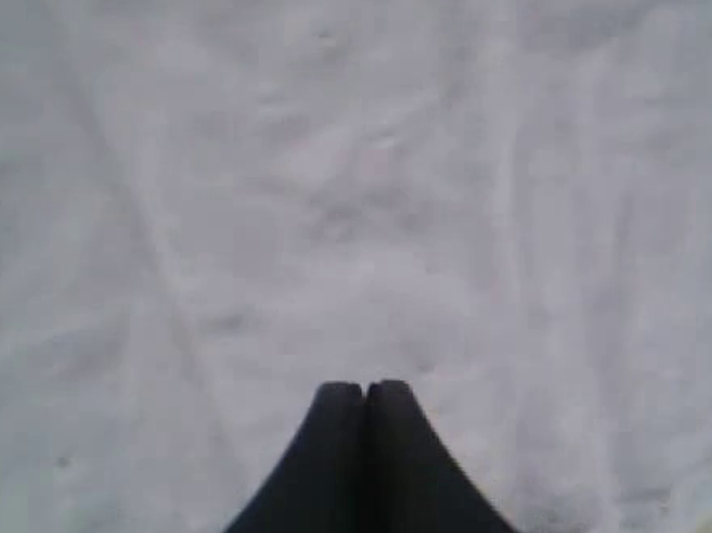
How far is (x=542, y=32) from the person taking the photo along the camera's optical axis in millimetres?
257

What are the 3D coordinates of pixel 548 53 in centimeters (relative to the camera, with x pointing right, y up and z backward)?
(6.4, 7.0, -25.9)

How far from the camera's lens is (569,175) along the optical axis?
268 millimetres

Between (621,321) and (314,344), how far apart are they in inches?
4.39

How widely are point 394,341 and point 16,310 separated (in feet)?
0.371

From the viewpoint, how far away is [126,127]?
22.4 cm

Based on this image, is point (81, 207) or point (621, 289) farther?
point (621, 289)

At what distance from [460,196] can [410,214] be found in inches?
0.71

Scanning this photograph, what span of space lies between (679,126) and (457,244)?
3.66 inches

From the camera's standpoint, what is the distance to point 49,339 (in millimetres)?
228

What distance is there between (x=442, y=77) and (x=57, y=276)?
131mm

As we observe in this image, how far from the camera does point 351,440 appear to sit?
3.84 inches

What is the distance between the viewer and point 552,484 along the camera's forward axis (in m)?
0.282

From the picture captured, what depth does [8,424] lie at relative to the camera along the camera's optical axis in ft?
0.752

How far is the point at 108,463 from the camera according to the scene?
0.239 metres

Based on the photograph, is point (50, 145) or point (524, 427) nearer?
point (50, 145)

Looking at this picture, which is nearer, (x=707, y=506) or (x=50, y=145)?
(x=50, y=145)

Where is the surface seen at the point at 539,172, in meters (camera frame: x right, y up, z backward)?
(0.061, 0.032, -0.264)

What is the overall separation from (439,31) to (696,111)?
0.102 m

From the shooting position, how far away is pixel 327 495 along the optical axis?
8.6 centimetres

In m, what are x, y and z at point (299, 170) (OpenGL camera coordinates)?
(-0.017, 0.029, -0.240)
